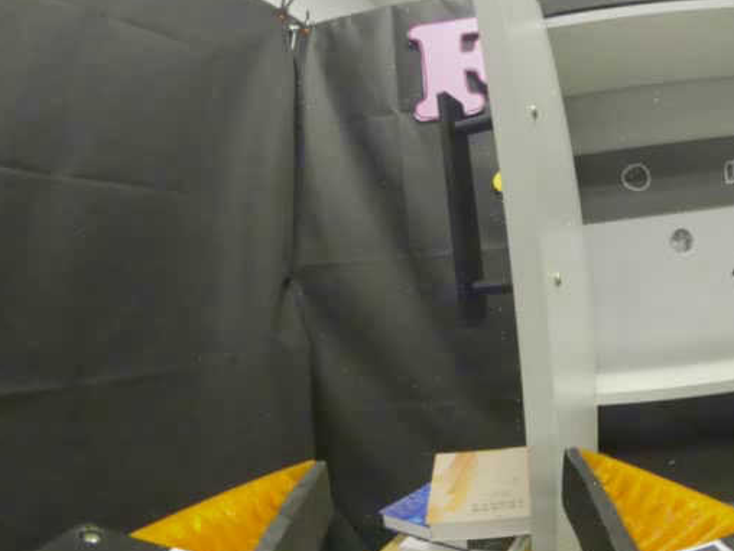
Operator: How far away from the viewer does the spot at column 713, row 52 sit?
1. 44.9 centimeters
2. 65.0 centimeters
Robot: 1
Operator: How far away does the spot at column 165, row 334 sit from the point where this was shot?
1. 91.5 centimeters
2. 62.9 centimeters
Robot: 1
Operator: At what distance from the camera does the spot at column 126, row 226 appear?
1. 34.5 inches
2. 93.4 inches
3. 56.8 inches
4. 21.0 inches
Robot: 1
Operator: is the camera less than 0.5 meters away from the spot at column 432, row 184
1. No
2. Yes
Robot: 1
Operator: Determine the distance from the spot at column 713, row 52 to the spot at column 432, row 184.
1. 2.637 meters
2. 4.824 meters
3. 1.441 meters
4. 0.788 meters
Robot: 4
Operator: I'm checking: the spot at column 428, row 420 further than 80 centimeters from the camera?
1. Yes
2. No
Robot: 1
